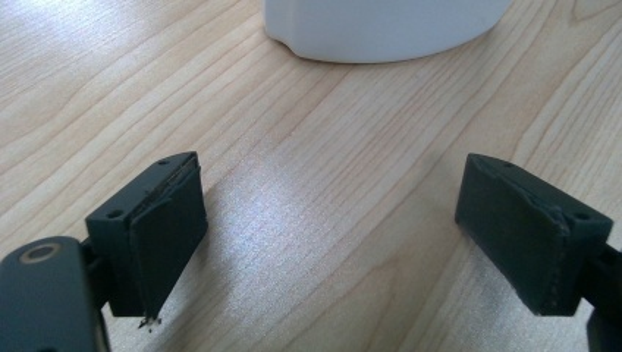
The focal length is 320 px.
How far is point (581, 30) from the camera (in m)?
0.141
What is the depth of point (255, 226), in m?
0.100
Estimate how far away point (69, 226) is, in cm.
9.9
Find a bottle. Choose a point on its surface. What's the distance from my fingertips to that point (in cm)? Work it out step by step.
Where the fingertips would meet: at (339, 181), depth ≈ 11.2 cm
Bottle: at (382, 30), depth ≈ 11.5 cm
Ahead = object depth - fingertip depth = 11.5 - 11.2 = 0.3 cm
Right of the fingertips ≈ 1.6 cm
Down from the fingertips ≈ -5.5 cm
Straight-line distance = √(ahead² + right² + down²) = √(0.3² + 1.6² + (-5.5)²) = 5.7 cm
